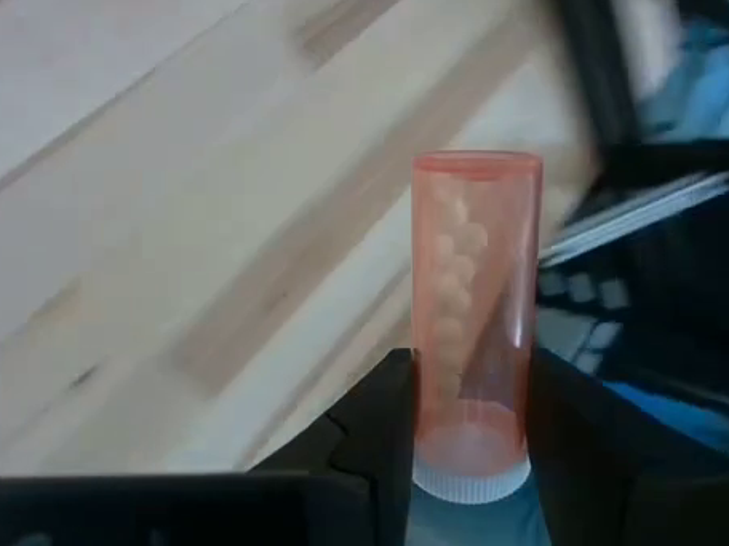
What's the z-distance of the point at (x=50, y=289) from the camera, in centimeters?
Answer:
About 22.0 centimeters from the camera.
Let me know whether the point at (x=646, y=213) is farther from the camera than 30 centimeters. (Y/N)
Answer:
Y
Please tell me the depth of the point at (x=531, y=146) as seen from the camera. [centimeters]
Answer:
It's about 40.1 centimeters away.
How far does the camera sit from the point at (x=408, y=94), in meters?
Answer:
I'd say 0.316 meters.
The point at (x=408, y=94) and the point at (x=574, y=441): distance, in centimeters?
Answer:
approx 27.9 centimeters
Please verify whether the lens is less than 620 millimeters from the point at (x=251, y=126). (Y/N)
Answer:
Y
